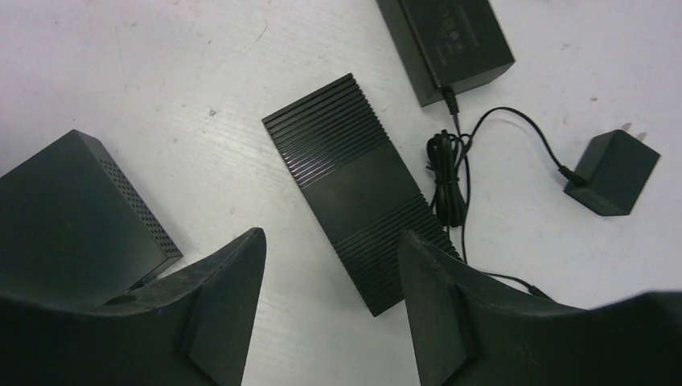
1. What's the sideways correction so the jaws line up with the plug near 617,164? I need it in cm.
18.9 to the right
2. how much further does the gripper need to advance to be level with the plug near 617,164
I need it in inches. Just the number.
3.1
